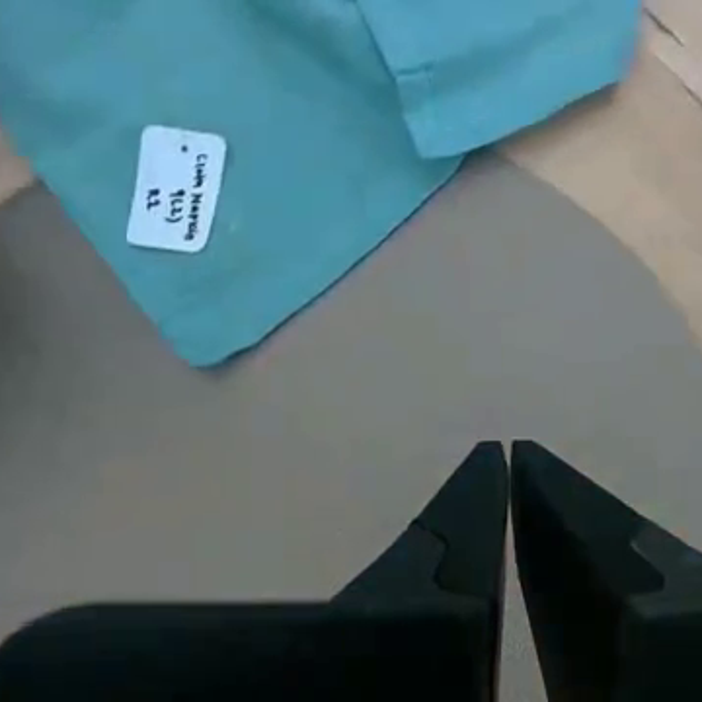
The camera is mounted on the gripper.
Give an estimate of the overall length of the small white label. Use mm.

The maximum extent of the small white label is roughly 51 mm.

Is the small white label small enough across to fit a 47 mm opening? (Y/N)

Y.

